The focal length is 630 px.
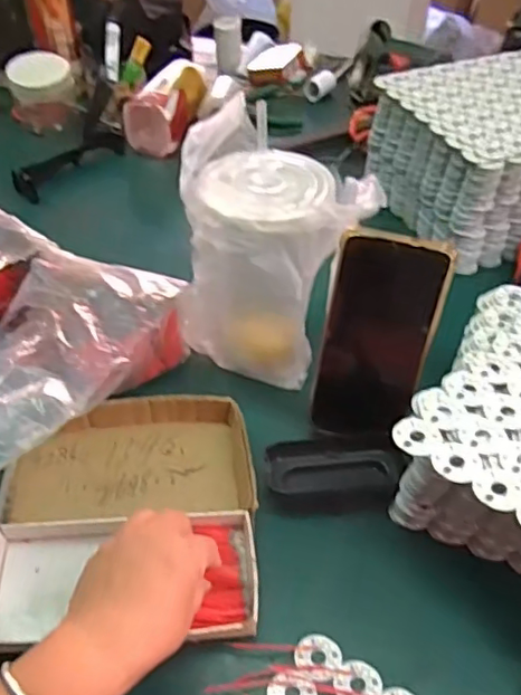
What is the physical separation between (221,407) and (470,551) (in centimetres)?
23.0

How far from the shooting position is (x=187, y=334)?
1.984ft

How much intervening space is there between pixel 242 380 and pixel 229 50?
2.122 feet

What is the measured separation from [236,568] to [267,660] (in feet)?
0.231

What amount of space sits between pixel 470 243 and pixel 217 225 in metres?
0.337

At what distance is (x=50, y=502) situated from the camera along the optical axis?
473 millimetres

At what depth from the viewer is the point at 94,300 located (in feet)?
1.830

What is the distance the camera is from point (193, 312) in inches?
23.31

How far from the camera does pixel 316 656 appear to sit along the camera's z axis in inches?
15.11

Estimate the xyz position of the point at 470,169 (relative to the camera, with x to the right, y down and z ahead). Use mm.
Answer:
(206, -163, 681)

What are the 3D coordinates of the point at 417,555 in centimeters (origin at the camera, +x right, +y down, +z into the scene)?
(11.8, 15.9, 45.0)

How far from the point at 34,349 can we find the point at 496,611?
402 millimetres

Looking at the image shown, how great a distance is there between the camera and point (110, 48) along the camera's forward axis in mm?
994

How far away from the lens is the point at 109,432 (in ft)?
1.724

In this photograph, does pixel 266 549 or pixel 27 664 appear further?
pixel 266 549

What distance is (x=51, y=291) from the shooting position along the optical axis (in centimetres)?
57.5

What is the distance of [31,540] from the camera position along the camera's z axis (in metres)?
0.443

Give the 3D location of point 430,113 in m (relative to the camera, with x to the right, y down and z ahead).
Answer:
(0.178, -0.232, 0.739)

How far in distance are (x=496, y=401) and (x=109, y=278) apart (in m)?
0.343
